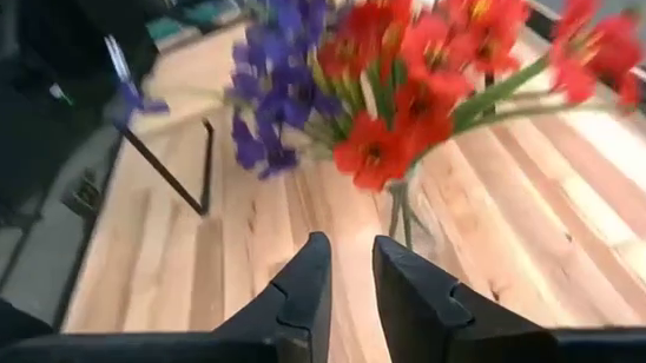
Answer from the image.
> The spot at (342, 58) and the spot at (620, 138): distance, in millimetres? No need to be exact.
371 millimeters
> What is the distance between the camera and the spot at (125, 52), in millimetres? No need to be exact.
876 millimeters
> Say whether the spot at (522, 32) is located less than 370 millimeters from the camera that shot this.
no
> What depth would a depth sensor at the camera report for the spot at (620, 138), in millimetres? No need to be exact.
391 millimeters
